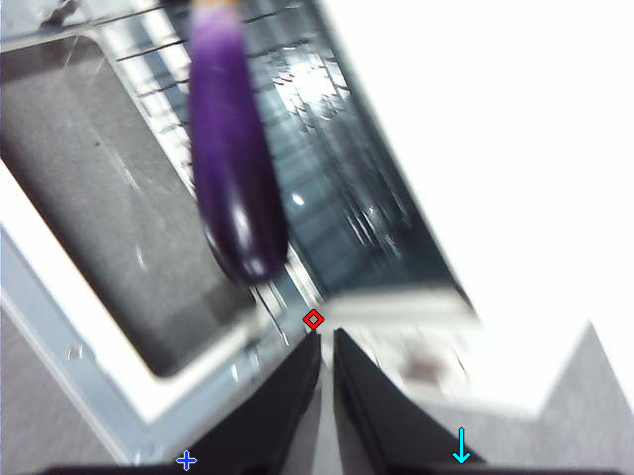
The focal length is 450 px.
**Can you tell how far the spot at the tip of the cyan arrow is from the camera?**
Approx. 7 cm.

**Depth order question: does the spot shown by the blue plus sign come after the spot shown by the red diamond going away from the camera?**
No.

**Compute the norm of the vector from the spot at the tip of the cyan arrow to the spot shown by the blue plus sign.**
Approx. 4 cm.

